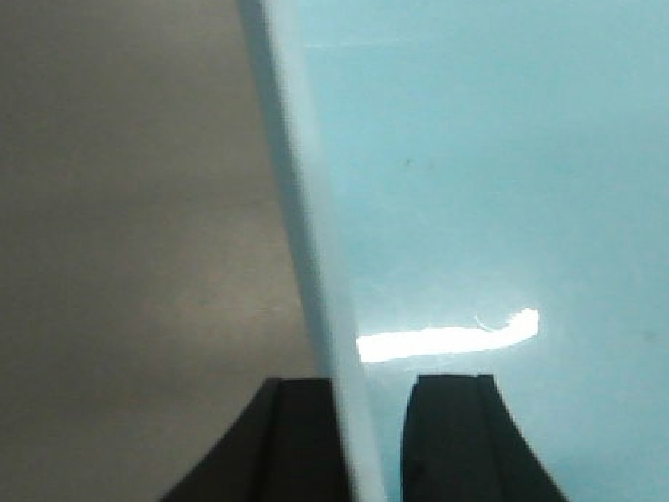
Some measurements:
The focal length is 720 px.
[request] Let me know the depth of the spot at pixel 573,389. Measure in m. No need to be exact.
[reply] About 0.18 m from the camera.
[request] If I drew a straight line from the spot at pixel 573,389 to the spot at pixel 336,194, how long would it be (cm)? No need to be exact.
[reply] Best guess: 8 cm.
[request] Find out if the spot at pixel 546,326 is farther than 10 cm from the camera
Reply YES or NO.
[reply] YES
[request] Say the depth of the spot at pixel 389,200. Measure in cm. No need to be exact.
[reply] Depth: 19 cm.
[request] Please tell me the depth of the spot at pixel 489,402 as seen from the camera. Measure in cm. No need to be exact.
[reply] The camera is 10 cm from the spot at pixel 489,402.
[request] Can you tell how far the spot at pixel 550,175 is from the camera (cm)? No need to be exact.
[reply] 20 cm or so.
